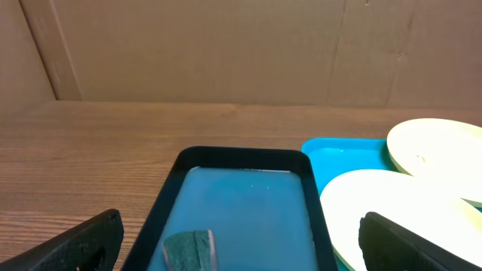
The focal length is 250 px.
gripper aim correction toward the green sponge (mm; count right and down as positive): (-51, 128)
